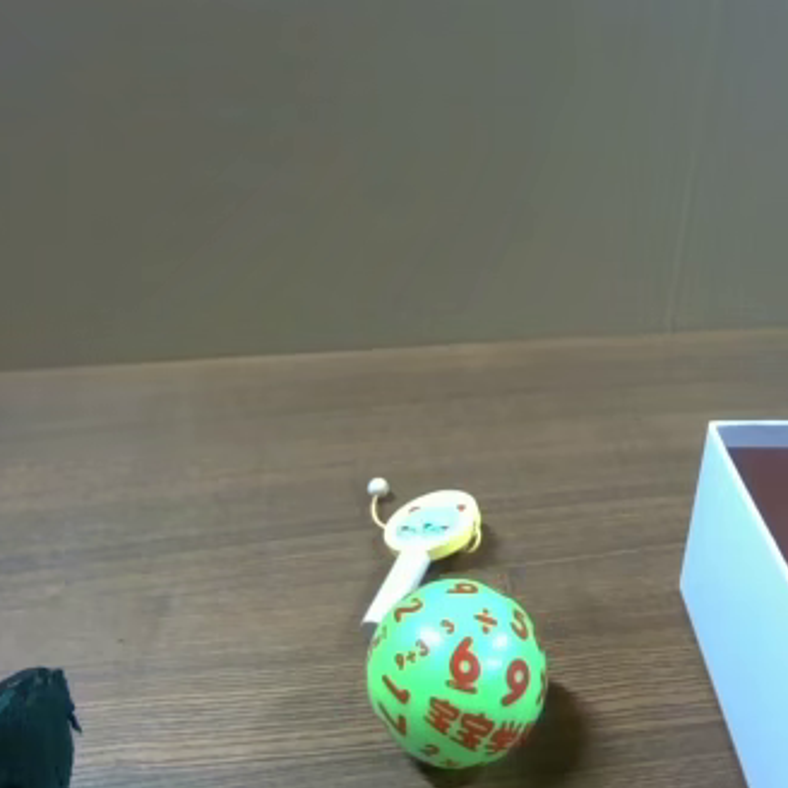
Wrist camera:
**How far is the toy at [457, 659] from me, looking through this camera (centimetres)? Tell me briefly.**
About 25.7 centimetres from the camera.

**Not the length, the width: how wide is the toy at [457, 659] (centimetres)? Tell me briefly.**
I'd say 6.2 centimetres.

